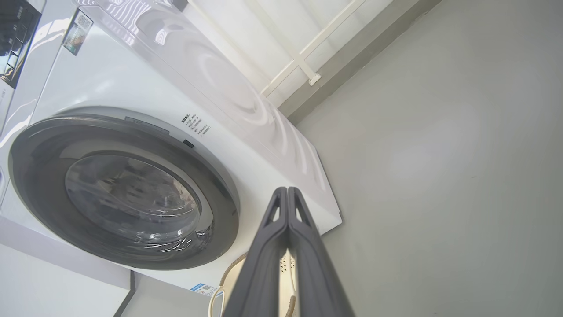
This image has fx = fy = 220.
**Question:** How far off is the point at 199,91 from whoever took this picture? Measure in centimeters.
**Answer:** Somewhere near 41.6 cm.

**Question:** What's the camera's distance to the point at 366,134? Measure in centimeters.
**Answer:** That's 79.8 cm.

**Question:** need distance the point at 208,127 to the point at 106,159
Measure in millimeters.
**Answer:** ~237 mm

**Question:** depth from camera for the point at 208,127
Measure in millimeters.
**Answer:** Roughly 411 mm from the viewpoint.

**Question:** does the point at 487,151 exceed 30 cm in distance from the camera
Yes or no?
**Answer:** Yes

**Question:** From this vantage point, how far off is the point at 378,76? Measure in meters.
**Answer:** Looks like 0.960 m.

